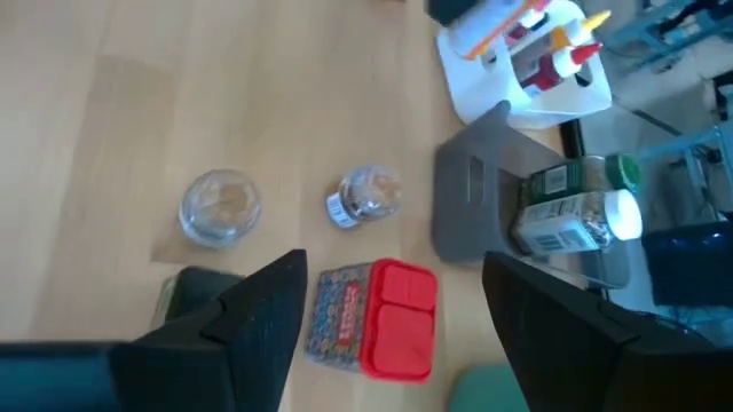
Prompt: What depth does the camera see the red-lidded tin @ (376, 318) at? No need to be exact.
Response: ~202 mm.

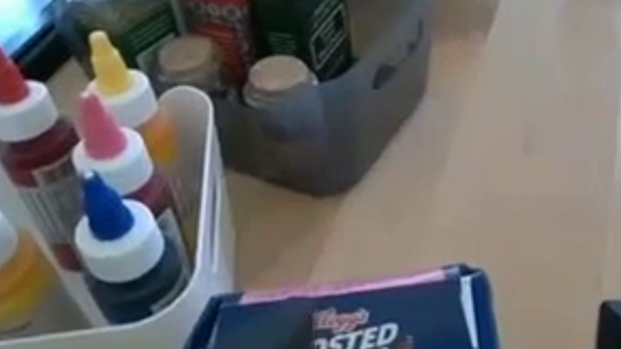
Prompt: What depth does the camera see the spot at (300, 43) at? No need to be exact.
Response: ~403 mm.

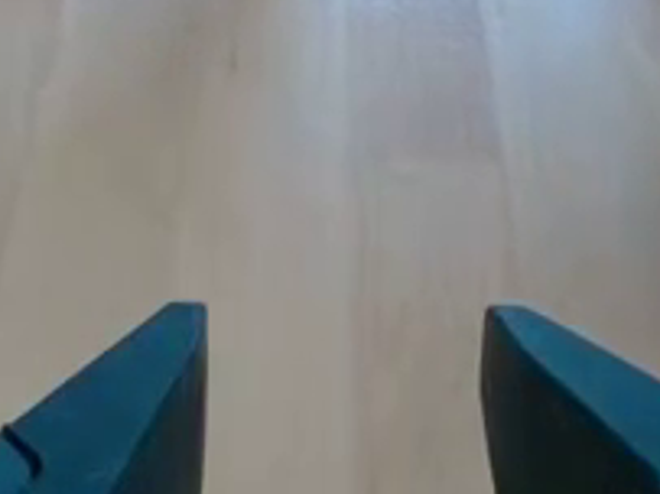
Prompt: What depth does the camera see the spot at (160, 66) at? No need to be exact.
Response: ~333 mm.

